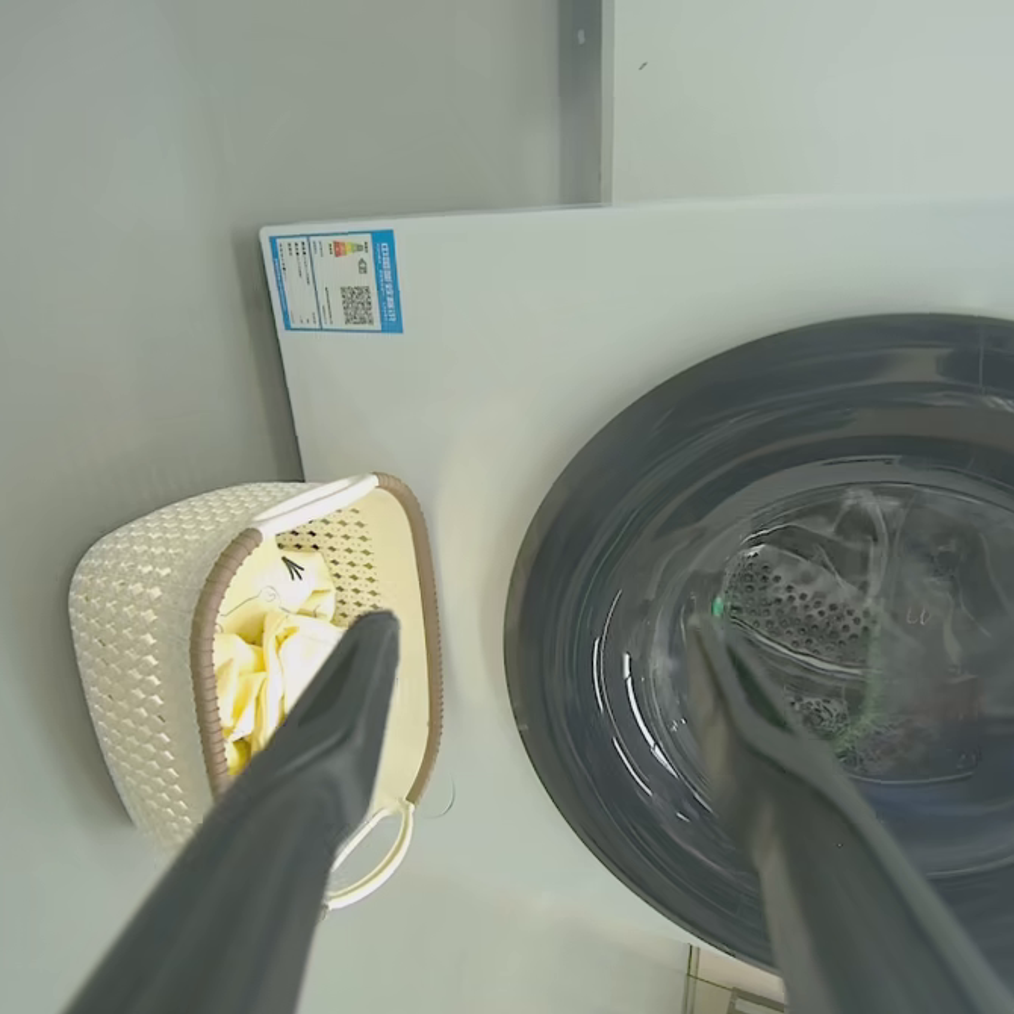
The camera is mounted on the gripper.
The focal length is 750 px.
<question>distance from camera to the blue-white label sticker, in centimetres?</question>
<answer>51.7cm</answer>
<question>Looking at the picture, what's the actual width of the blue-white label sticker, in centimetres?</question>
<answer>6.6cm</answer>
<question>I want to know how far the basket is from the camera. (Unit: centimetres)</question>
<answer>41.3cm</answer>
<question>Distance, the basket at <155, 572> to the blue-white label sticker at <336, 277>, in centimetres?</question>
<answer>23.7cm</answer>
